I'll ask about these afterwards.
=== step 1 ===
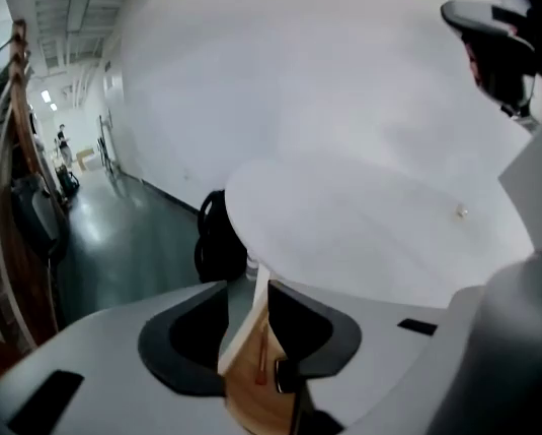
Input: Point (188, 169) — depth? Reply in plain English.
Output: Approximately 1.009 m.
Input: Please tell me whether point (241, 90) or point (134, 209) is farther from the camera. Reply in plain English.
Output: Point (134, 209), it's more distant.
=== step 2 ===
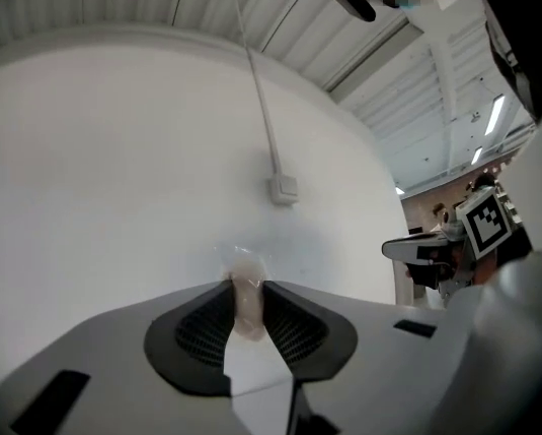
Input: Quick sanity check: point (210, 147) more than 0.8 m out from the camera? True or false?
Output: false
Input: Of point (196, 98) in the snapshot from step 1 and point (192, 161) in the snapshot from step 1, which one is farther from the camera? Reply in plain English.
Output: Point (192, 161) in the snapshot from step 1 is further away.
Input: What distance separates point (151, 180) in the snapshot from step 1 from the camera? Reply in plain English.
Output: Point (151, 180) in the snapshot from step 1 sits about 1.401 m away.
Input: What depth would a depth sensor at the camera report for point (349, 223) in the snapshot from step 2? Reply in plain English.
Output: Estimated at 0.675 m.
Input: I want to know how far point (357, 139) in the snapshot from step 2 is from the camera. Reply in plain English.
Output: 1.133 m, roughly.
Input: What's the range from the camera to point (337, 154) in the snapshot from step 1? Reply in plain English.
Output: About 0.577 m from the camera.
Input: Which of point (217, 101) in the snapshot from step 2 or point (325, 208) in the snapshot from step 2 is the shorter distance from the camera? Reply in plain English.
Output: The closer one is point (217, 101) in the snapshot from step 2.
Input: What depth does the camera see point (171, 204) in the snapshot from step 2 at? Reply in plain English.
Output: 0.284 m from the camera.
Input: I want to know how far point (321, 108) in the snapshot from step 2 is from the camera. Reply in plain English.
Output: The depth is 0.895 m.
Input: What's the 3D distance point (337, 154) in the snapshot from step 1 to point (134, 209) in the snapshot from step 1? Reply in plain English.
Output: Approximately 1.956 m.
